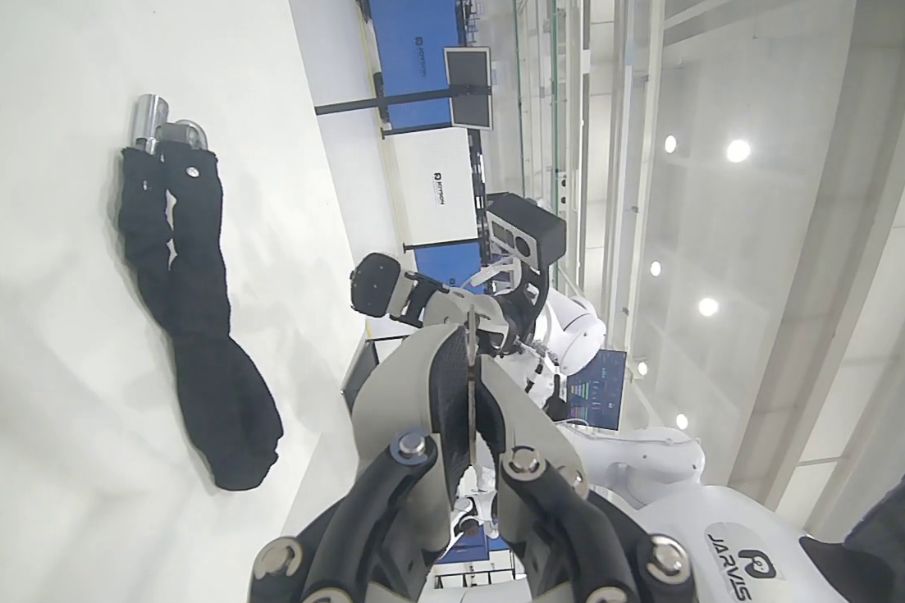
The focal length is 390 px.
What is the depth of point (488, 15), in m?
4.24
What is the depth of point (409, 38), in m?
3.75
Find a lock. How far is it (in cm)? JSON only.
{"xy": [189, 301], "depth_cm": 25.2}
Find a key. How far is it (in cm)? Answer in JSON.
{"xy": [471, 402], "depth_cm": 12.4}
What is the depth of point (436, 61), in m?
3.83
